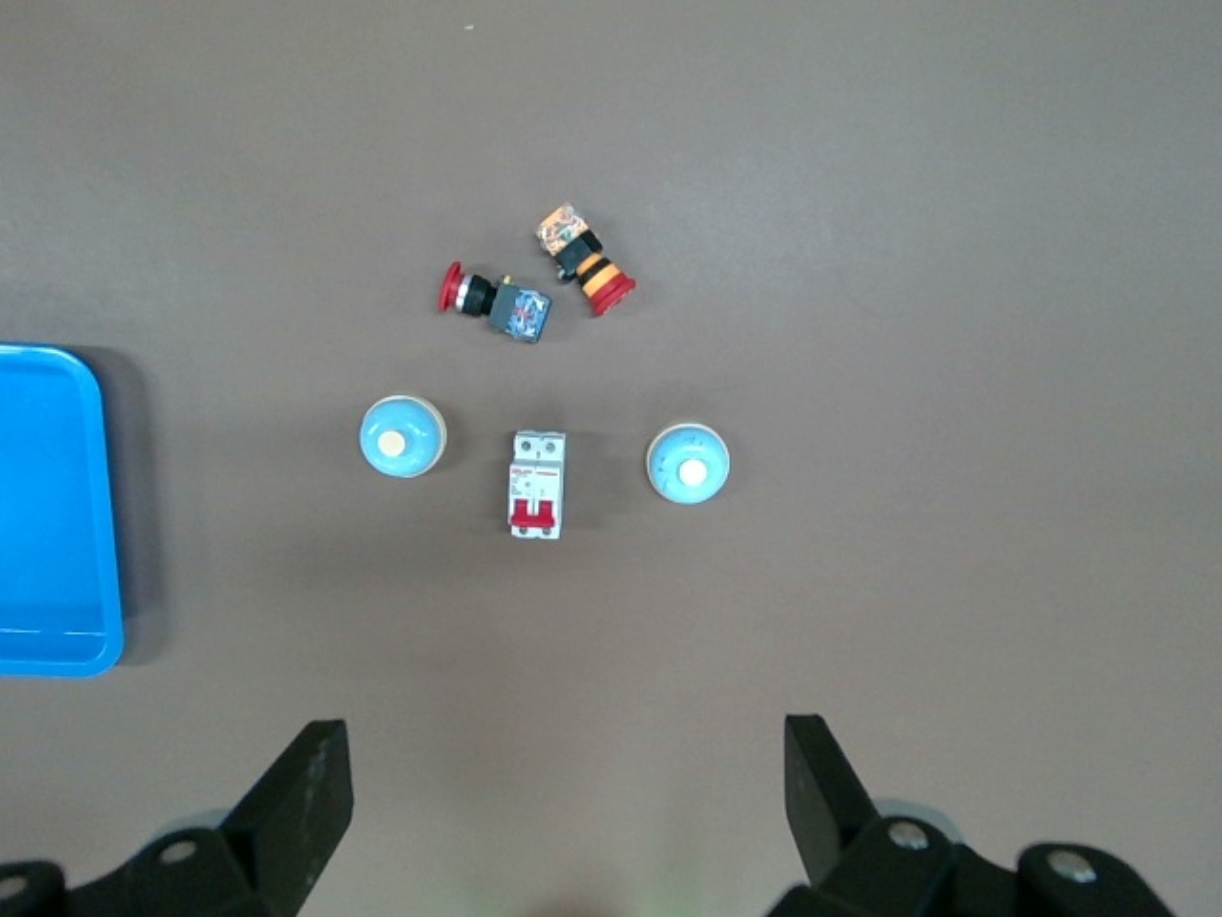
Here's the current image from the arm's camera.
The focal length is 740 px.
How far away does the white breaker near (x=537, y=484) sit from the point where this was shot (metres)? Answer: 0.52 metres
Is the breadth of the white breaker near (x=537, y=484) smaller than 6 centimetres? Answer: Yes
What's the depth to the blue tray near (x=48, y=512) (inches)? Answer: 23 inches
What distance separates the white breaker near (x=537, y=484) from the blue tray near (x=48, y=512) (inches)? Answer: 16 inches
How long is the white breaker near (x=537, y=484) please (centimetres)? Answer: 8 centimetres
